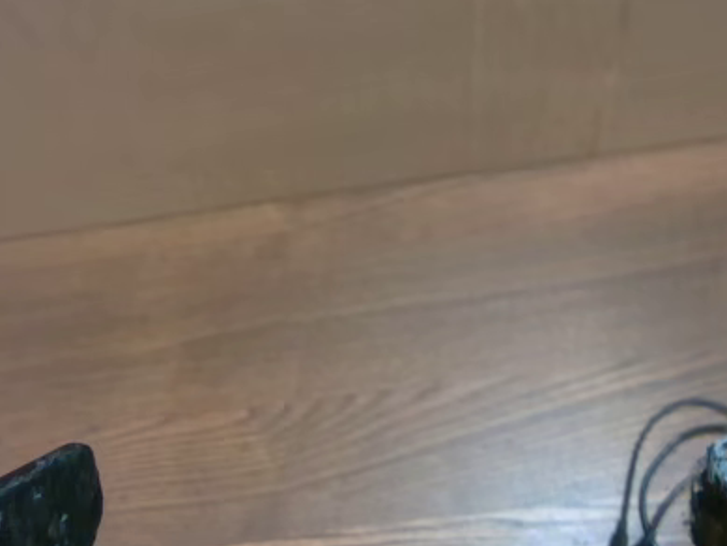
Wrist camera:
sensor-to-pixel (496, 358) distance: 58 centimetres
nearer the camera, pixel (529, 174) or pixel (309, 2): Pixel (309, 2)
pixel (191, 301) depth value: 68 centimetres
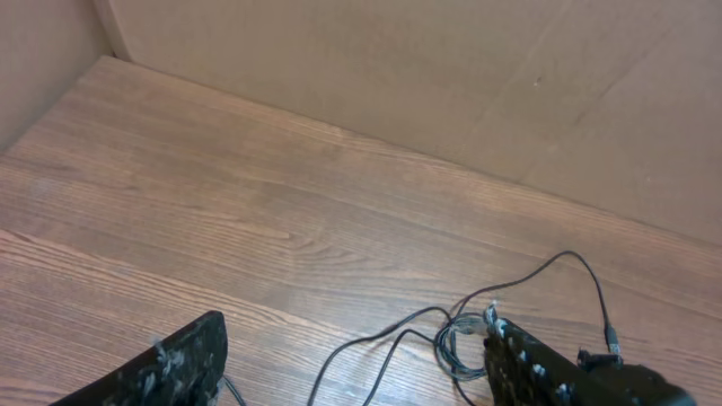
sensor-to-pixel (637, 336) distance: 63 centimetres
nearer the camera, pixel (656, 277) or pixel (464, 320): Pixel (464, 320)
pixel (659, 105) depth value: 55 centimetres
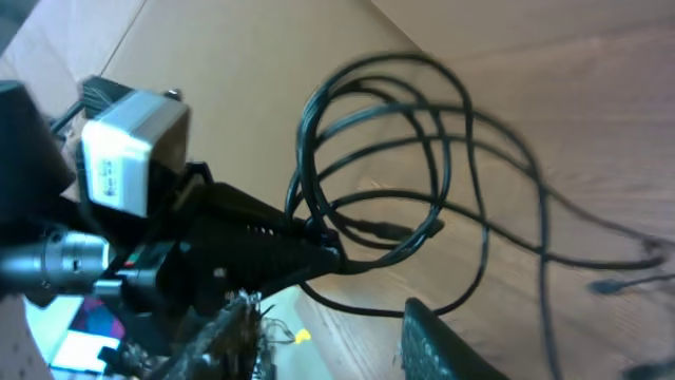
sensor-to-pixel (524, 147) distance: 59 centimetres
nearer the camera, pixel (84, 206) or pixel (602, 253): Pixel (84, 206)
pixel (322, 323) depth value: 85 centimetres
